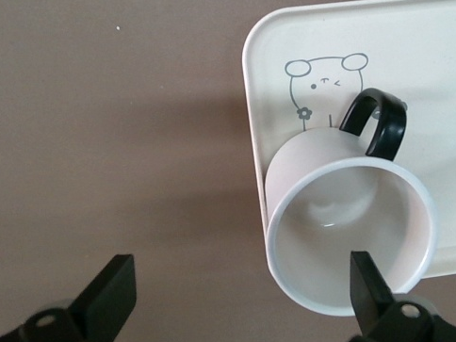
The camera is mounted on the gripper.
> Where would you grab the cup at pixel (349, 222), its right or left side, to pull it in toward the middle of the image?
left
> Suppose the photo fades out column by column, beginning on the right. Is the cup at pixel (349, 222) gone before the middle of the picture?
yes
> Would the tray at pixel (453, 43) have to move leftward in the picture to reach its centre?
yes
